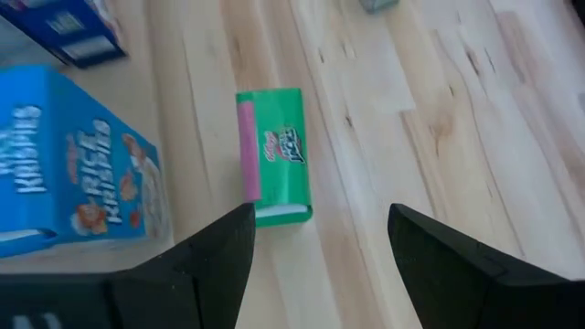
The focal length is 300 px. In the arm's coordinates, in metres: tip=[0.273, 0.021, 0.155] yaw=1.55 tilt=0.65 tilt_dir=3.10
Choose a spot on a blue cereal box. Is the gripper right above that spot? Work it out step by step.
Blue cereal box: pixel (82, 191)
Going straight down, the gripper lands at: (305, 240)
Gap right in the picture ≈ -0.105 m
Gap up in the picture ≈ 0.013 m
Picture right, in the arm's axes = (cos(yaw), sin(yaw)) = (cos(1.55), sin(1.55)) = (0.021, 1.000)
Picture up, in the arm's axes = (-sin(yaw), cos(yaw)) = (-1.000, 0.021)
Move = gap right × picture right + gap up × picture up = -0.105 × (0.021, 1.000) + 0.013 × (-1.000, 0.021) = (-0.015, -0.105) m
New position = tip + move = (0.273, 0.021) + (-0.015, -0.105) = (0.258, -0.084) m
Distance to move = √((-0.015)² + (-0.105)²) = 0.106 m
Lined up (within 0.02 m)? 0.106 ≥ 0.02, so no
